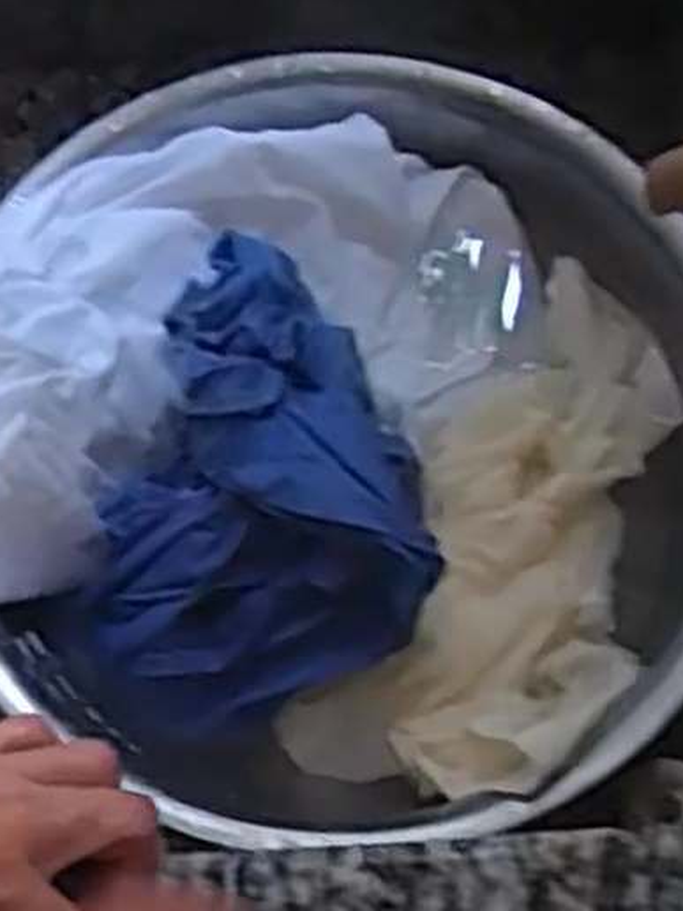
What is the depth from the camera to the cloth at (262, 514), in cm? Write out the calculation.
Edges: (240, 233), (240, 726)
Physical size across the view ≈ 21.0 cm
Size in pixels = 726 - 233 = 493 px
Focal length ≈ 1380 px
Distance = focal length · physical size / size in pixels = 1380 · 21.0 / 493 = 58.8 cm
